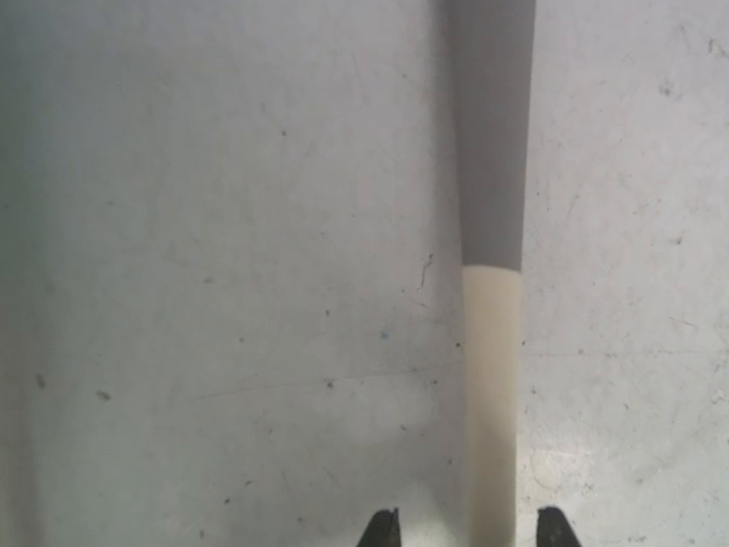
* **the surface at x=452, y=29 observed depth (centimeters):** 9.1
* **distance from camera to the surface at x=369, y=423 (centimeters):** 10.4
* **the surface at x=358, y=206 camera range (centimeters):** 9.6
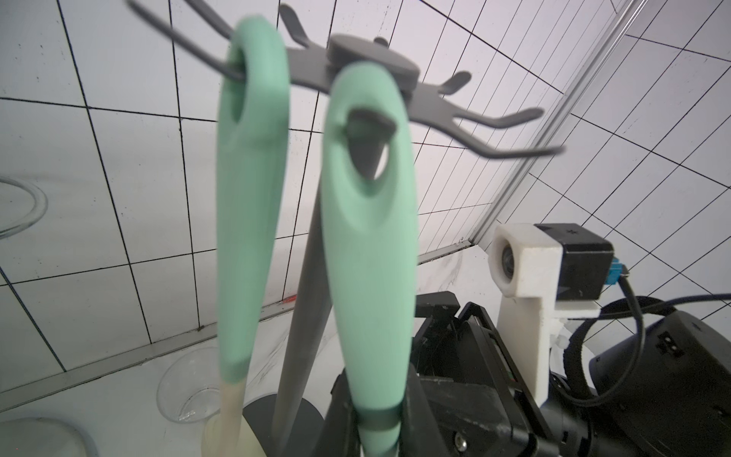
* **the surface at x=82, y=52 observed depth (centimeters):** 19.2
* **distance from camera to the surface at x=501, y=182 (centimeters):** 74.1
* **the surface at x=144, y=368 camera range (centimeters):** 32.1
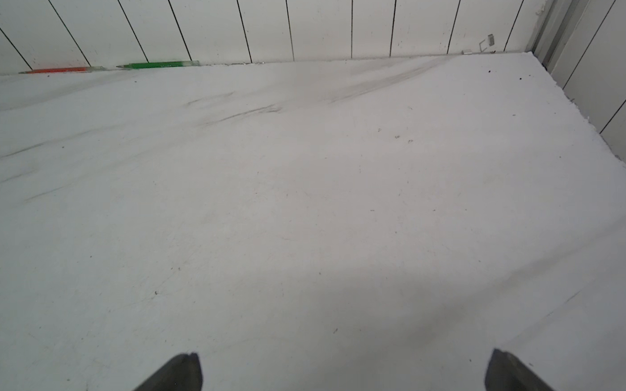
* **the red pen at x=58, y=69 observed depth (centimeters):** 42.0
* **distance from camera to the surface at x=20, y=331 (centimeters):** 19.7
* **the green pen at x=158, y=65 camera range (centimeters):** 41.0
